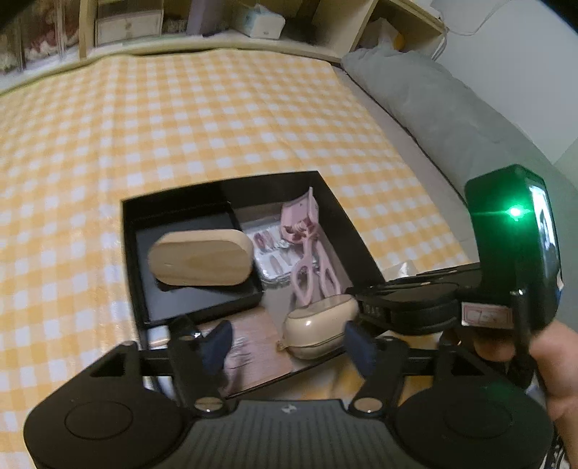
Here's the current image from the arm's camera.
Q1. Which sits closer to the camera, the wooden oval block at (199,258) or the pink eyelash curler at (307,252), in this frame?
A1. the wooden oval block

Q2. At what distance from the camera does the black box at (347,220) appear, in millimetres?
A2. approx. 244 millimetres

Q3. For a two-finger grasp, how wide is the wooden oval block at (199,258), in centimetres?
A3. approx. 4.5 centimetres

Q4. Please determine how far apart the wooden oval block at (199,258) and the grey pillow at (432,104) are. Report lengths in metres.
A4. approx. 0.596 metres

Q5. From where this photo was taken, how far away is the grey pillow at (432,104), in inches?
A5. approx. 18.4 inches

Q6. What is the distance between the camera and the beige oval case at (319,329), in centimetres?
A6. approx. 20.6 centimetres

